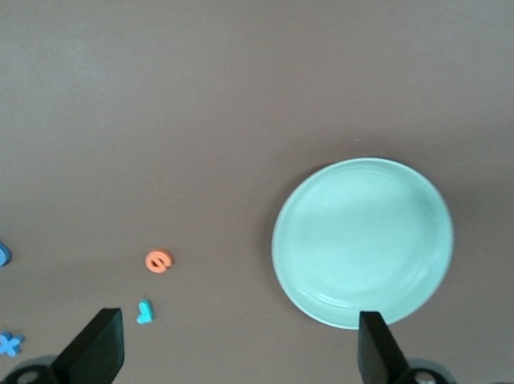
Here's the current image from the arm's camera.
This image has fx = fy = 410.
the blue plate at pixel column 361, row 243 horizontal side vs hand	right
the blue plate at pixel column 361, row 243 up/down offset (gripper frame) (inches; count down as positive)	2.3
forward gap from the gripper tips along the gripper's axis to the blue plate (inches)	11.8
